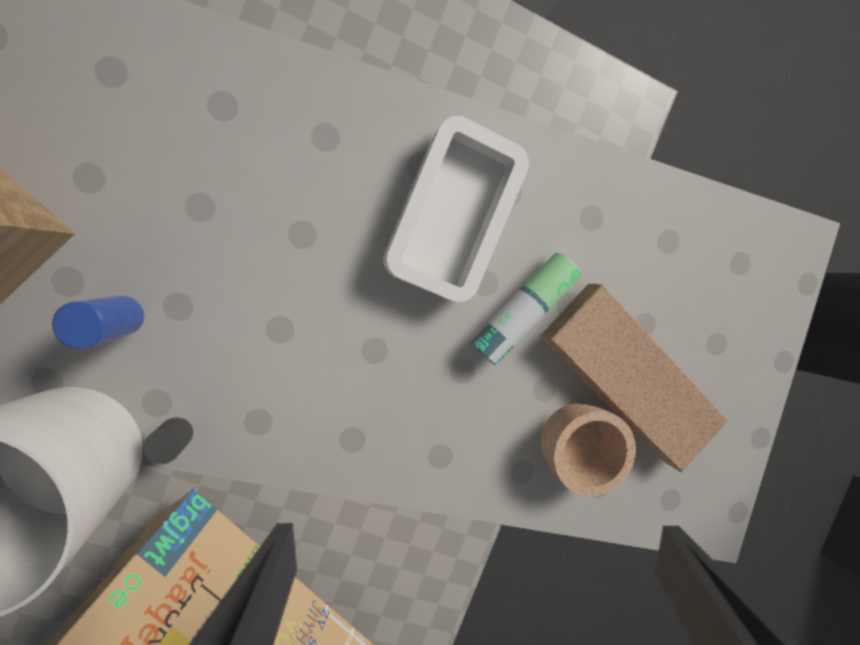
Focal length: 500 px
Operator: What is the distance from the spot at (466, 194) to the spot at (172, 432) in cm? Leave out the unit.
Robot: 17.9
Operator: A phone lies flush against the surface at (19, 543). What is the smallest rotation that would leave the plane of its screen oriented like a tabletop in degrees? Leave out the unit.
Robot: 87
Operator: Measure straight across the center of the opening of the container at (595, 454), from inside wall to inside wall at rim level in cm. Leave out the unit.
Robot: 3.6
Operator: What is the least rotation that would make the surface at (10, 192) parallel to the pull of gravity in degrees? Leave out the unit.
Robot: 0
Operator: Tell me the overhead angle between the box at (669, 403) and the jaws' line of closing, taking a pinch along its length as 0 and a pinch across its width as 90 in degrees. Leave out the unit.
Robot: 44
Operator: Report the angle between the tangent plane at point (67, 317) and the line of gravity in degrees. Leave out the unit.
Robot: 90
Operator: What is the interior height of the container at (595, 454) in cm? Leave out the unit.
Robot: 2.3
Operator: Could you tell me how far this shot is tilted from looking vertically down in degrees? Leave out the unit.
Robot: 12
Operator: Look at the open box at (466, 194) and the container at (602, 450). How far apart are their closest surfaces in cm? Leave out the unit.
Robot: 8.3
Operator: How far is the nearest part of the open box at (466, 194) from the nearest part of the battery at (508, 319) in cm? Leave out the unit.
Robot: 1.8
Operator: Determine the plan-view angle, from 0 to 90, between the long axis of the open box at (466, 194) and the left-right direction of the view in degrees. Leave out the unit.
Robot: 67
